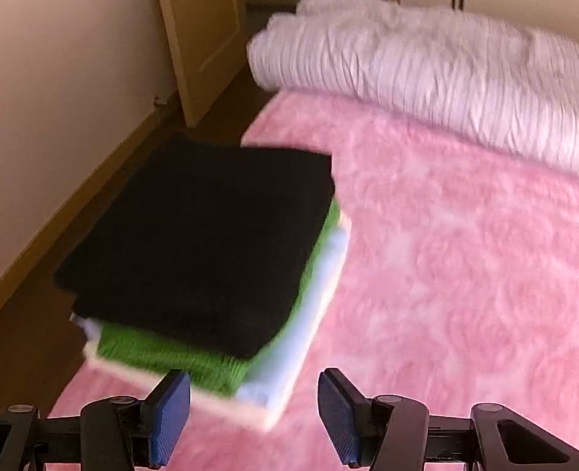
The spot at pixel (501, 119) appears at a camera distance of 757 millimetres.
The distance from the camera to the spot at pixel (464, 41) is 930 millimetres.
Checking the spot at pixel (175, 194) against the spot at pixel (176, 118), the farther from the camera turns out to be the spot at pixel (176, 118).
